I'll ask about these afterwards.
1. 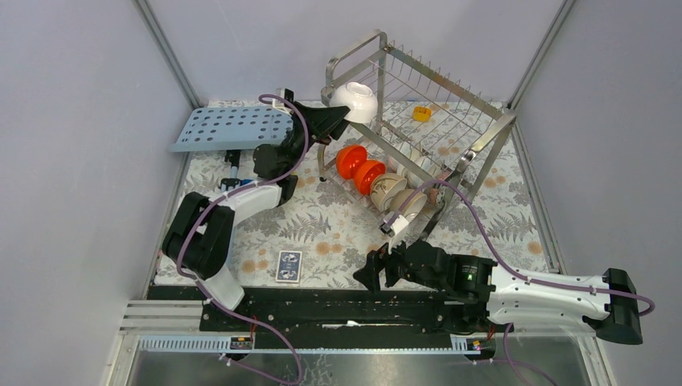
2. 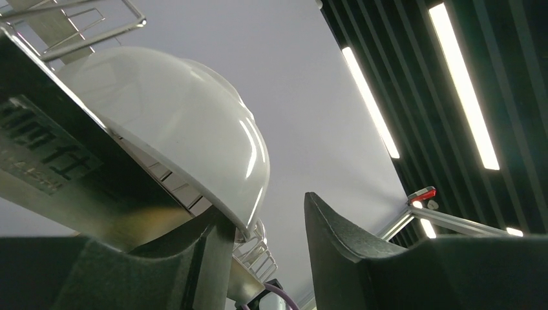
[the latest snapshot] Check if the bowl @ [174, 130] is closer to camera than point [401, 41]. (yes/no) Yes.
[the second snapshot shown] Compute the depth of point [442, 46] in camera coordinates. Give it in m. 1.66 m.
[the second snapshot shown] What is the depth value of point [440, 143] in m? 2.12 m.
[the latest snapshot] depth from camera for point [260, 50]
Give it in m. 0.76 m.
